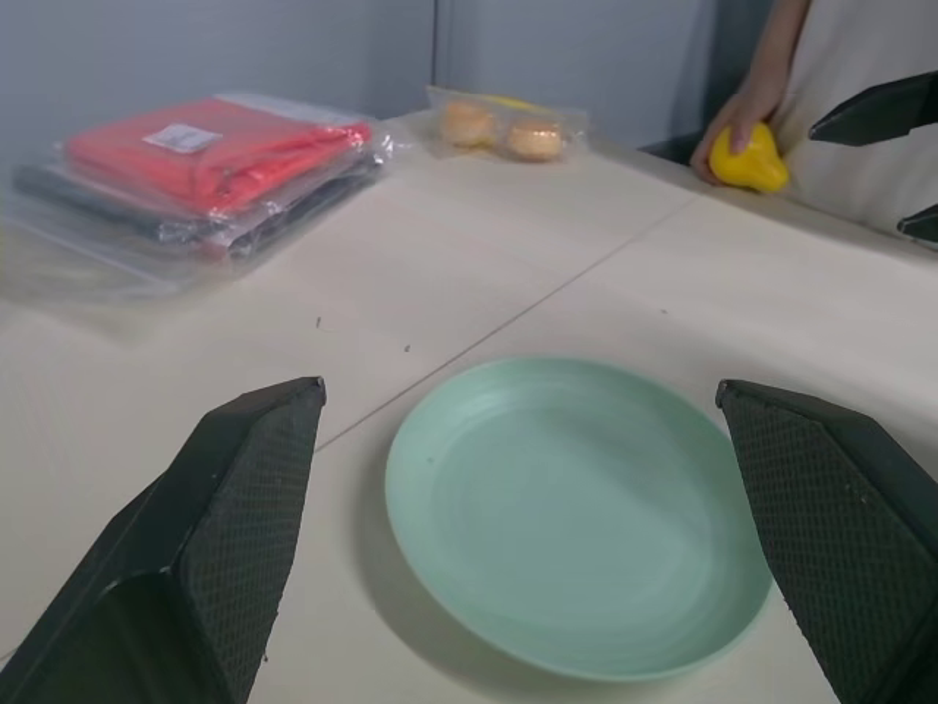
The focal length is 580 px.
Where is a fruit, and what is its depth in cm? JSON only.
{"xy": [748, 159], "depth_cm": 65.7}
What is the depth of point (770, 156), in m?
0.655
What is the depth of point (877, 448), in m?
0.070
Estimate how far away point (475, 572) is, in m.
0.254
